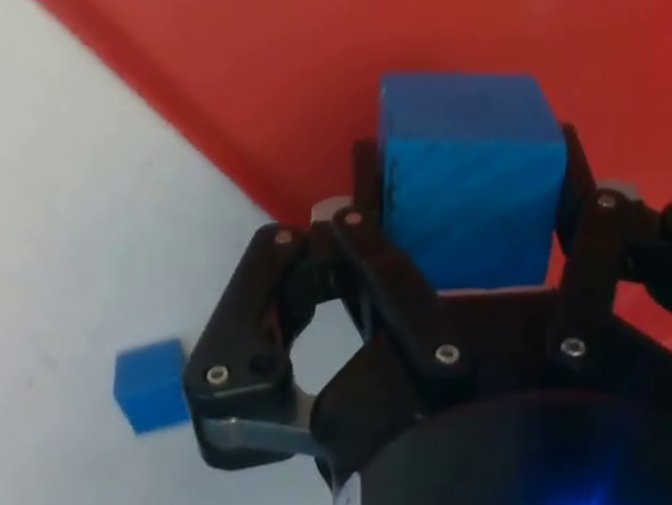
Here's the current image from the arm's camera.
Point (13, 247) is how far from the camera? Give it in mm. 360 mm
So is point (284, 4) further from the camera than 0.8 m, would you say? no
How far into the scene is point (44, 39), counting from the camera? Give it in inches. 12.3 in
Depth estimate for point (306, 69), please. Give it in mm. 331 mm
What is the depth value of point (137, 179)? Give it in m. 0.350 m
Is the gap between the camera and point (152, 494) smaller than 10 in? no
